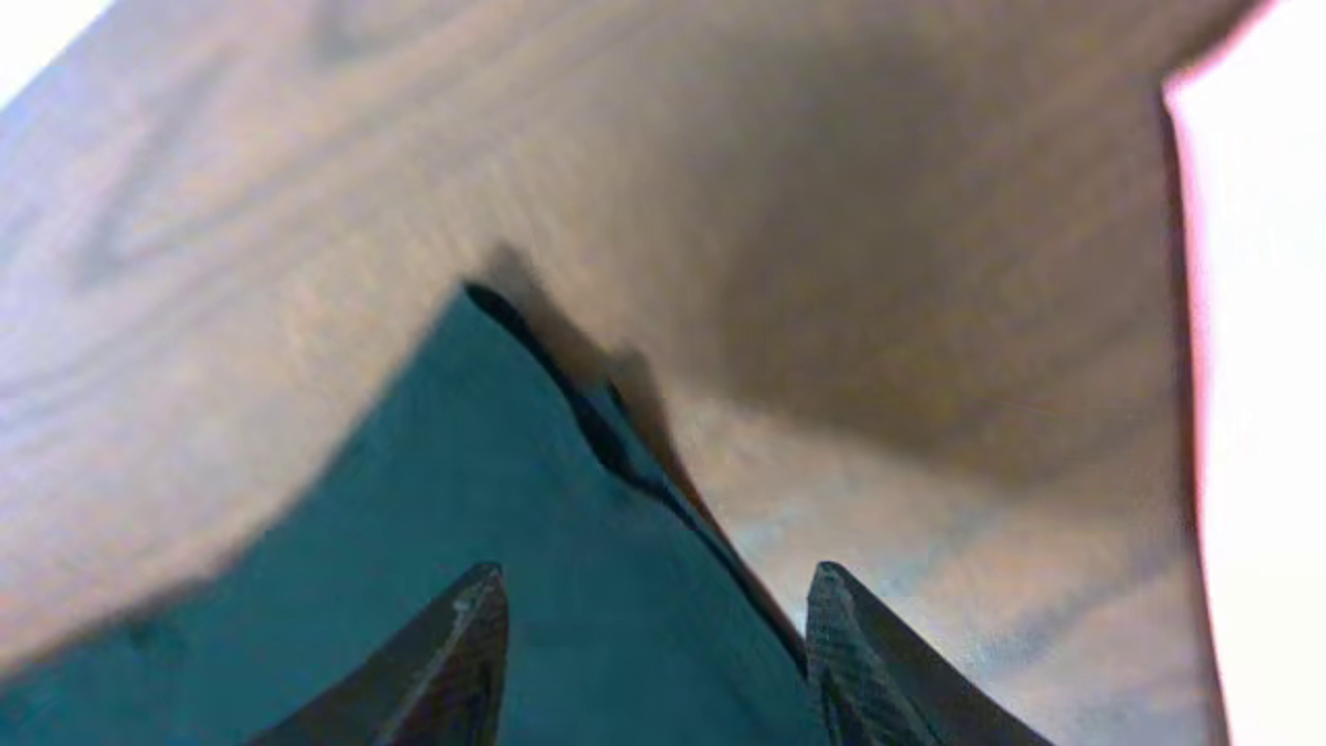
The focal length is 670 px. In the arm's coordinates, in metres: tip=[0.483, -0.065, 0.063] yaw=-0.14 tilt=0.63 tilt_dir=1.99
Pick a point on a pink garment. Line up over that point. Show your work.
Pink garment: pixel (1246, 100)
Going straight down, the gripper lands at: (765, 543)
Error right in the picture ≈ 0.096 m
Error up in the picture ≈ 0.091 m
Picture right, in the arm's axes = (cos(yaw), sin(yaw)) = (cos(-0.14), sin(-0.14)) = (0.990, -0.140)
Picture up, in the arm's axes = (-sin(yaw), cos(yaw)) = (0.140, 0.990)
Move = error right × picture right + error up × picture up = 0.096 × (0.990, -0.140) + 0.091 × (0.140, 0.990) = (0.108, 0.077) m
Target = tip + move = (0.483, -0.065) + (0.108, 0.077) = (0.591, 0.012) m
Length of the move = √(0.108² + 0.077²) = 0.133 m
Already lined up (within 0.02 m)? 0.133 ≥ 0.02, so no
